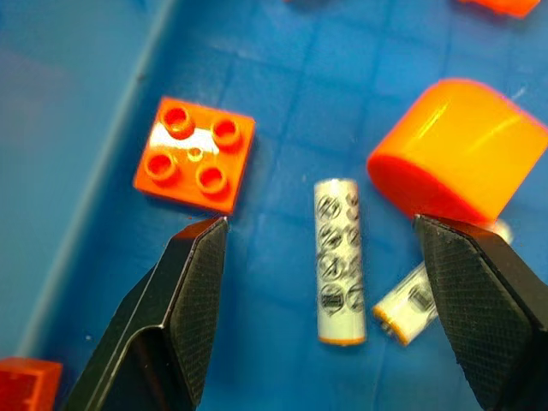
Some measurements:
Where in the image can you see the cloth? not found
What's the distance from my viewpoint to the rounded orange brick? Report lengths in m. 0.087
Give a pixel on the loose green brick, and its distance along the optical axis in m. not in view
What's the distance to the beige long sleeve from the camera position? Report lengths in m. no beige long sleeve in this image
